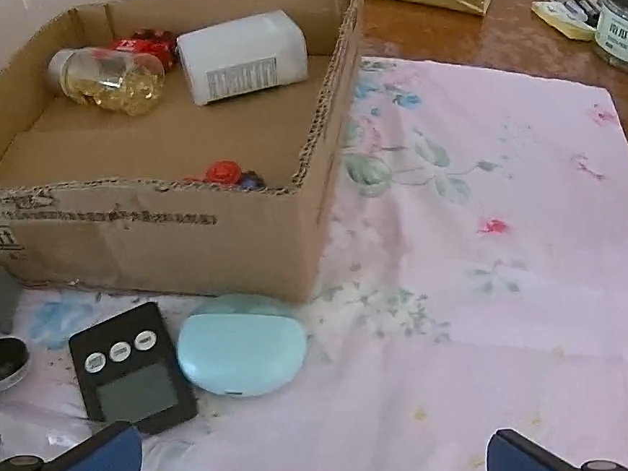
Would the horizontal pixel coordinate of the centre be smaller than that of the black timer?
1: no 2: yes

1

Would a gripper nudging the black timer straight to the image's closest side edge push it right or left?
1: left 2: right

1

